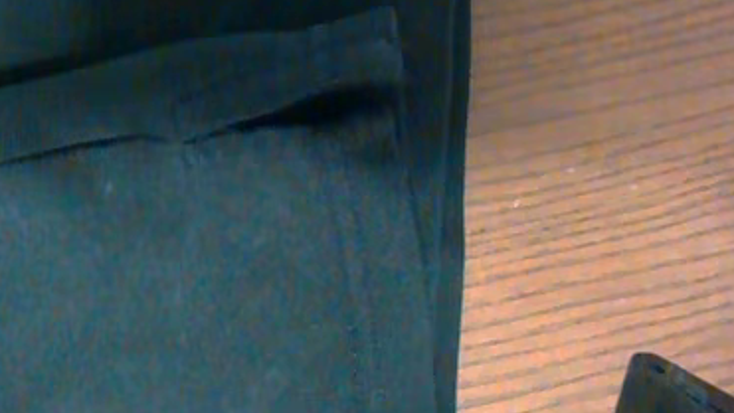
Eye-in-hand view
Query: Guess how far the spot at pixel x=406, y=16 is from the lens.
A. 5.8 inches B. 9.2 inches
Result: A
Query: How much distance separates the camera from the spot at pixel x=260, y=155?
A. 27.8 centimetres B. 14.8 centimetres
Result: B
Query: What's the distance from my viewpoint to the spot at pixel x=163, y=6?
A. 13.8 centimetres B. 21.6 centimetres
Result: A
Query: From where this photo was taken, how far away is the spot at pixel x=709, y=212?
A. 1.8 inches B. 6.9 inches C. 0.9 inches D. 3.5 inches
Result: B
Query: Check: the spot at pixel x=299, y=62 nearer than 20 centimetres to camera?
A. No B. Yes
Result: B
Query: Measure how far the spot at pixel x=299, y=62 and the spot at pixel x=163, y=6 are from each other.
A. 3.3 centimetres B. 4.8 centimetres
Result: A
